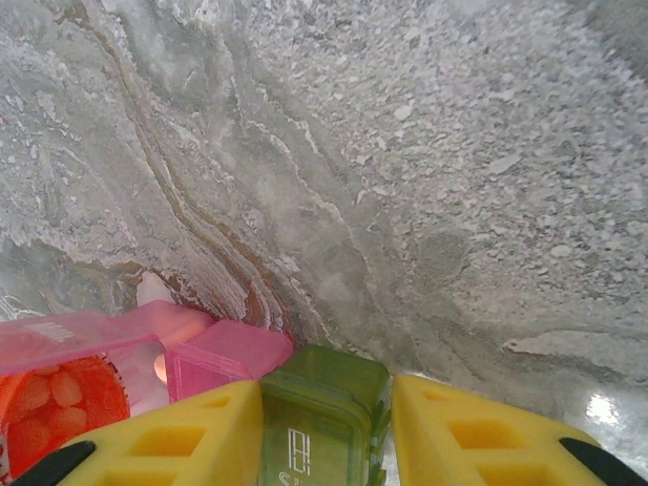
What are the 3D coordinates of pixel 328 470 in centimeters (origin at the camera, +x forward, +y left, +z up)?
(9.3, -0.1, -5.2)

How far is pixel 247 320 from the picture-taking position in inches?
4.86

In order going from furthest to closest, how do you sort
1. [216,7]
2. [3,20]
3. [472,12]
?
[3,20] → [216,7] → [472,12]

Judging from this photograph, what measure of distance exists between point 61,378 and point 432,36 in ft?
0.37

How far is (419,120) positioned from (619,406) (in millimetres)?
72

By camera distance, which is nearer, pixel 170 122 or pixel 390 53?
pixel 390 53

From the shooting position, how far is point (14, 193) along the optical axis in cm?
16.1

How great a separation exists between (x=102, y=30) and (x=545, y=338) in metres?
0.14

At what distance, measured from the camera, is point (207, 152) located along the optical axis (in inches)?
4.45

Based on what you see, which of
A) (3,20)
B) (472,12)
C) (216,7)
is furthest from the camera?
(3,20)

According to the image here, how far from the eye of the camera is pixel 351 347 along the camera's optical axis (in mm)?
109

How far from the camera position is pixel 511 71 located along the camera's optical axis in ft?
0.25

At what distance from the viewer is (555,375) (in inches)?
3.44

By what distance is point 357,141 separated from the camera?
93 millimetres

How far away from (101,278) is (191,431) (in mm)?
101

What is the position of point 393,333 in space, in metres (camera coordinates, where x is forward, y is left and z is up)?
(0.102, -0.017, -0.023)

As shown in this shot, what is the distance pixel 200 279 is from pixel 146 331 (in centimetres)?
2.3

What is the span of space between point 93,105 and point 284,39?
7.2cm

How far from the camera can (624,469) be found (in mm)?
56

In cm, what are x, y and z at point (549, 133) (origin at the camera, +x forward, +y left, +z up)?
(7.6, -4.2, 2.0)

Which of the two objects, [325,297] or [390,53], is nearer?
[390,53]

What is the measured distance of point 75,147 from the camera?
137 mm
